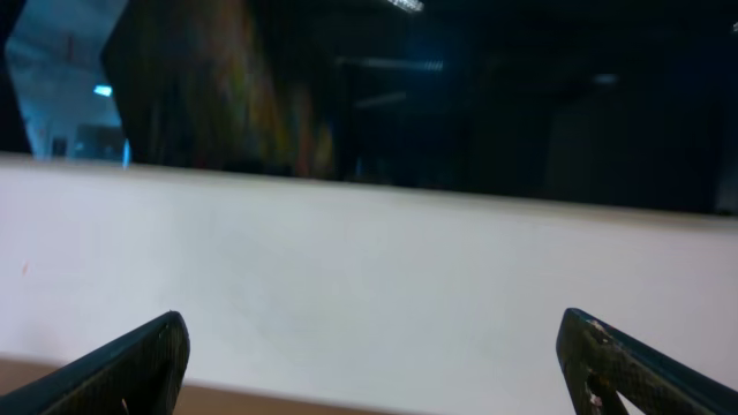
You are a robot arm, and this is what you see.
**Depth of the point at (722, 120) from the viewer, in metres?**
0.598 metres, roughly.

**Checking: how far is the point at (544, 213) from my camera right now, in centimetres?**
Roughly 60.2 centimetres from the viewpoint.

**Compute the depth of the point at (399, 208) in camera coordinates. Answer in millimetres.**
Close to 620 millimetres.

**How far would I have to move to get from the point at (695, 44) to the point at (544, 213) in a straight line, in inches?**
Around 14.2 inches.

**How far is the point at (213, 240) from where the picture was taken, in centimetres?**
The depth is 65.0 centimetres.

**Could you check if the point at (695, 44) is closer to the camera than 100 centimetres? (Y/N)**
Y

